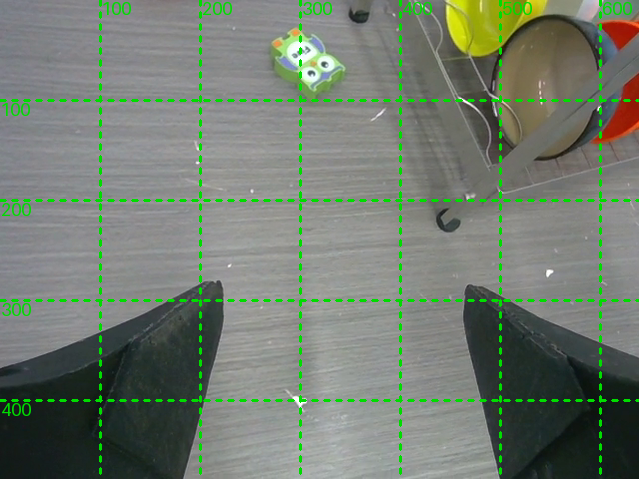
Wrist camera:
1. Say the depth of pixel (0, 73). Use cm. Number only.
40.0
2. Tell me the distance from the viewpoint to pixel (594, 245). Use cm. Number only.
44.5
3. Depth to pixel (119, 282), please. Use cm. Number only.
35.9
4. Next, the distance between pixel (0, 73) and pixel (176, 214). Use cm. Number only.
20.3
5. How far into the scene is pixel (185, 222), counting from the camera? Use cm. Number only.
38.3
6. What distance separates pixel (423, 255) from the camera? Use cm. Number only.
40.9
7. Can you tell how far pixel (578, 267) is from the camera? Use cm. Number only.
43.3
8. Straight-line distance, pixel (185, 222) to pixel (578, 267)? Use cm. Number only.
39.4
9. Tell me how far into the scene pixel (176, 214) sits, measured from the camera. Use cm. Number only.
38.4
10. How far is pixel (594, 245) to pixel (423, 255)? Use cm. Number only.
20.2
